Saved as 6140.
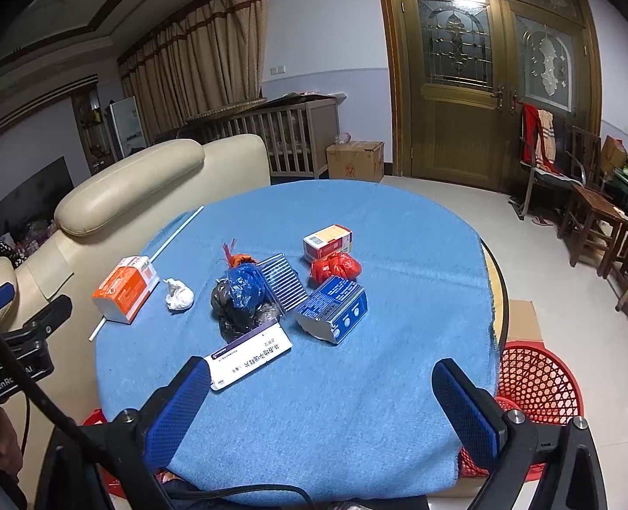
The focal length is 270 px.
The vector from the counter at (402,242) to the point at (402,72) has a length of 2.30 m.
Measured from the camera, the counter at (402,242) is 0.53 m away.
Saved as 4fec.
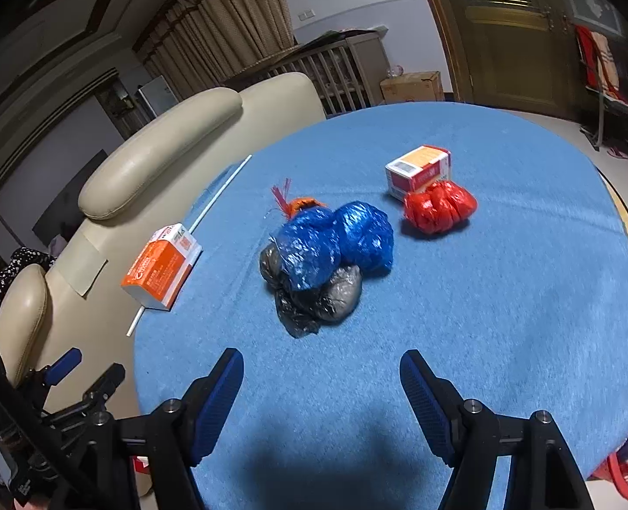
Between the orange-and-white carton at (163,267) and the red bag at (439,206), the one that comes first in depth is the red bag.
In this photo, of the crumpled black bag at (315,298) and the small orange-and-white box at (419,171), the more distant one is the small orange-and-white box.
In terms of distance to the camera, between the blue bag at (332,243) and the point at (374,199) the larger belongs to the point at (374,199).
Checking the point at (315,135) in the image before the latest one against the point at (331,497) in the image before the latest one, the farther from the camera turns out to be the point at (315,135) in the image before the latest one.
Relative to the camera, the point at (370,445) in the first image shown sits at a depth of 0.22 m.
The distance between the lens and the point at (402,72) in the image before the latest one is 1.96 m.
